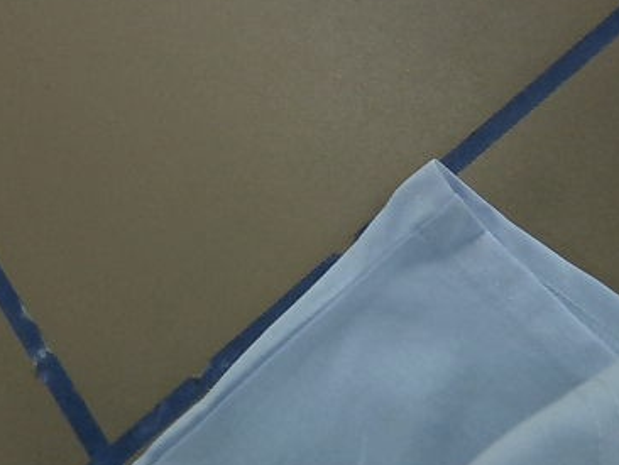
camera distance: point (x=432, y=232) less than point (x=266, y=120)?
Yep

Give an estimate of the distance between point (x=432, y=232) and point (x=318, y=264). Report lengths in cm. Just the number.
5.0

Is point (x=318, y=264) set back farther from the camera than point (x=26, y=215)?
Nope

Order point (x=22, y=115) and point (x=602, y=210) by distance to the camera: which is closest?
point (x=602, y=210)

Give me the range from the camera to point (x=486, y=168). Report lengths in cm. Just the number.
32.3

